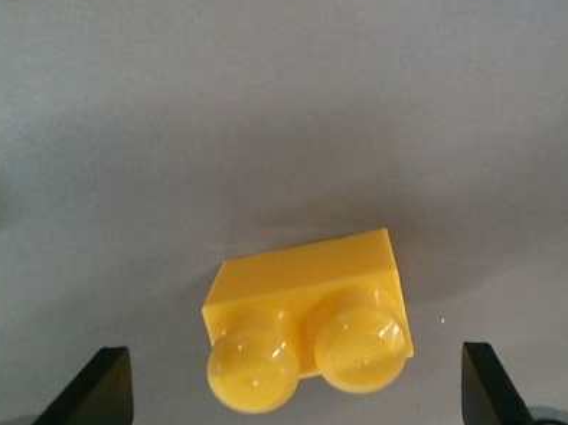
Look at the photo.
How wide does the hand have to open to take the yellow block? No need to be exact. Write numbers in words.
two inches

